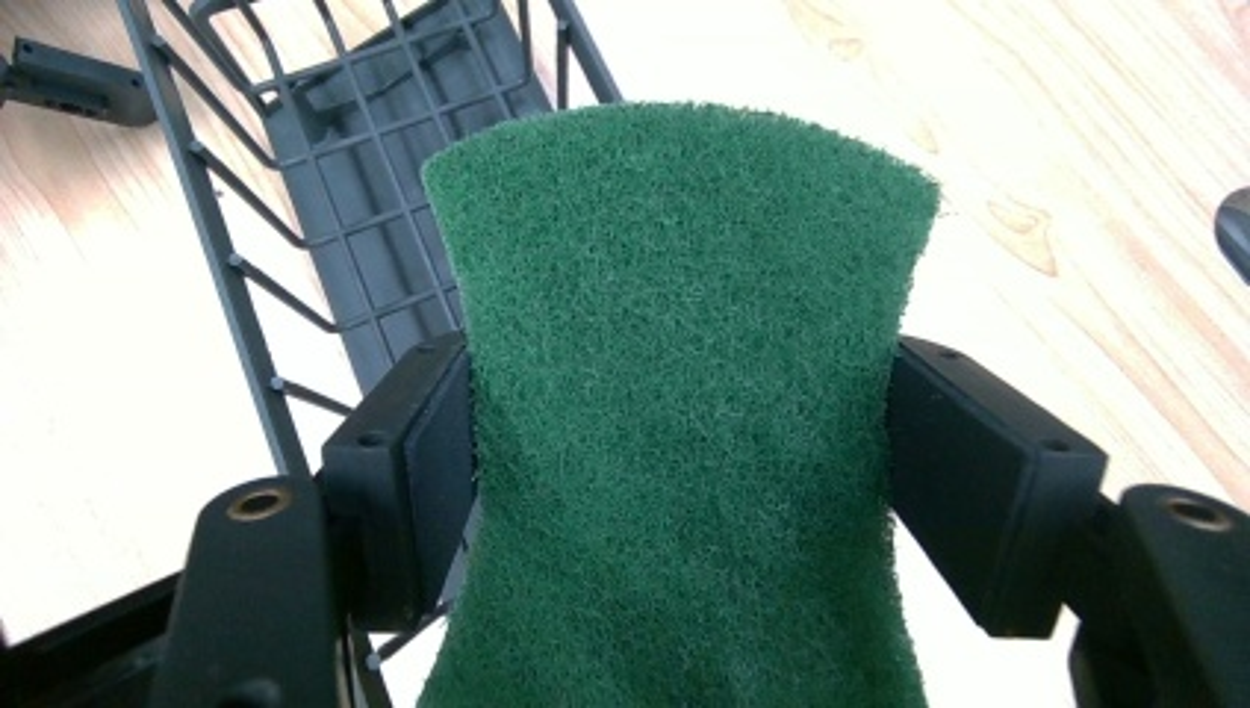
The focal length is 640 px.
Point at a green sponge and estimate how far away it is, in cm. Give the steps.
Position in the image: (688, 240)
Endpoints: (474, 403), (881, 405)
Apparent size = √((881 − 474)² + (405 − 403)²) = 407 px
Real size ≈ 5.5 cm
Distance from the camera = focal length × real size / apparent size = 640 × 5.5 / 407 = 8.6 cm
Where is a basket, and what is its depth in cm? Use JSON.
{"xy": [305, 131], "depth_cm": 20.4}
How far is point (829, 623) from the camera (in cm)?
8.3
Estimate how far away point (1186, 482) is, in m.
0.24
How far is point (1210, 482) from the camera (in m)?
0.24
